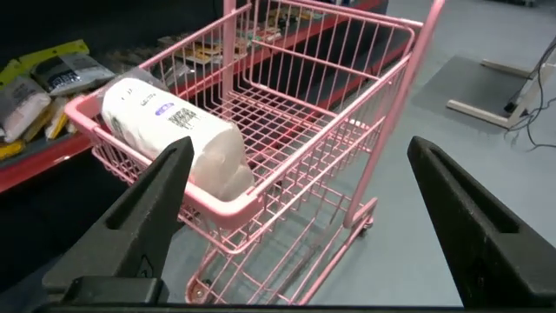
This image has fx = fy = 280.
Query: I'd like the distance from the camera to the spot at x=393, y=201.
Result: approximately 117 centimeters
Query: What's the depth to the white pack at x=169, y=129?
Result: approximately 29 centimeters
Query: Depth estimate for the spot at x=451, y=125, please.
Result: approximately 151 centimeters
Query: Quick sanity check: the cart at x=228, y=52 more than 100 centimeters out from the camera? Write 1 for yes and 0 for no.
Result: 0
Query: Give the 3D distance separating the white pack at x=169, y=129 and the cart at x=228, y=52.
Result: approximately 41 centimeters
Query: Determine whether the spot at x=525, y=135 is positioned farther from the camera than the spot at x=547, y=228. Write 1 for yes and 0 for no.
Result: 1
